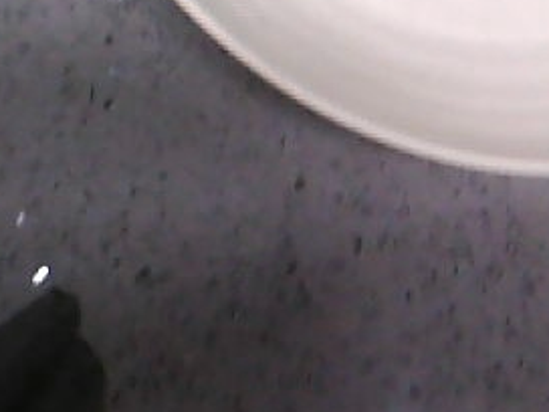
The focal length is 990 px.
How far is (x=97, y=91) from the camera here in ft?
0.778

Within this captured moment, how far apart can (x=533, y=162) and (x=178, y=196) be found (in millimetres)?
83

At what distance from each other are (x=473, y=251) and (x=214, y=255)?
6.3cm

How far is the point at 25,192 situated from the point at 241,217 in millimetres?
49

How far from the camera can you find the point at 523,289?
242mm

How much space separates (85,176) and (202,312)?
41 mm

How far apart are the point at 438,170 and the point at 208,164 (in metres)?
0.057

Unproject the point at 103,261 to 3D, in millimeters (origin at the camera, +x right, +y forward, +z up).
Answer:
(-38, 231, -12)

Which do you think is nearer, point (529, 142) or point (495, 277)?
point (529, 142)

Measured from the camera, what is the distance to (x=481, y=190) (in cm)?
24.5

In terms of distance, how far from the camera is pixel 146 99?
23.8 centimetres

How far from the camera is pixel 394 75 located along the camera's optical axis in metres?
0.233

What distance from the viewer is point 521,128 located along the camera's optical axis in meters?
0.226

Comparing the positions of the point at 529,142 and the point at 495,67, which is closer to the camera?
the point at 529,142

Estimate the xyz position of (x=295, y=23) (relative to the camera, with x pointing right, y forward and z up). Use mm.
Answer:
(5, 233, 43)

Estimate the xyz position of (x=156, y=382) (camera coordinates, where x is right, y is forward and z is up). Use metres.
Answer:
(-0.026, 0.228, -0.039)

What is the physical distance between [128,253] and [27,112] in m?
0.040

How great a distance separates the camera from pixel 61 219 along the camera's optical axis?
0.232 m

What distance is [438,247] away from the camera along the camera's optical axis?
0.790 feet

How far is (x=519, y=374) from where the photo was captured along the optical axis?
23.8cm
